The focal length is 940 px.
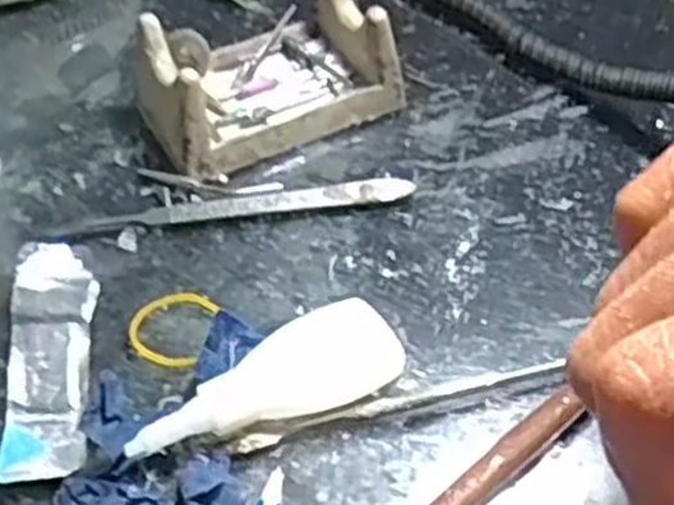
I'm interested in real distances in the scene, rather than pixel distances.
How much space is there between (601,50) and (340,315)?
0.657 ft

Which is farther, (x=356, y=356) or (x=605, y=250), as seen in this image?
(x=605, y=250)

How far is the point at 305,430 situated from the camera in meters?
0.292

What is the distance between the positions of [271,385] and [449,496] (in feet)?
0.213

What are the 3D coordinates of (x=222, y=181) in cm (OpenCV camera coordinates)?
(-4.5, -2.8, 37.2)

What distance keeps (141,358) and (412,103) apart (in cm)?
16.7

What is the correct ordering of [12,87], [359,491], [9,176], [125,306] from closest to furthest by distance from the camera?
1. [359,491]
2. [125,306]
3. [9,176]
4. [12,87]

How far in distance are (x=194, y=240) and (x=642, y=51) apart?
0.733 feet

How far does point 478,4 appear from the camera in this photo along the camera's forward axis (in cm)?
43.7

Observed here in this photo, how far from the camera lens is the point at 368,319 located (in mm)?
308

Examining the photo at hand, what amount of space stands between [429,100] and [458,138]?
0.030 m

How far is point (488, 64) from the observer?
0.419 metres

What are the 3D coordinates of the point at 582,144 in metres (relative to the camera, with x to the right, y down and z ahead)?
(0.099, -0.043, 0.382)

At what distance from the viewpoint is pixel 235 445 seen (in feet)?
0.943

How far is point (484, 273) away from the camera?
0.338 meters

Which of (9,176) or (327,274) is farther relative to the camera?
(9,176)

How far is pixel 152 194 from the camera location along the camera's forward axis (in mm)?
368

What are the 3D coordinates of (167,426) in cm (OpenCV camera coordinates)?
(-5.1, 5.2, 28.1)

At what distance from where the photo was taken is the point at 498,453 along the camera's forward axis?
277 millimetres

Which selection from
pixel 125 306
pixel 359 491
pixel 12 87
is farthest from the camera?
pixel 12 87

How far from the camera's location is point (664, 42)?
0.430m

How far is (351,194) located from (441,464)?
11.8 centimetres

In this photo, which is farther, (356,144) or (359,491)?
(356,144)
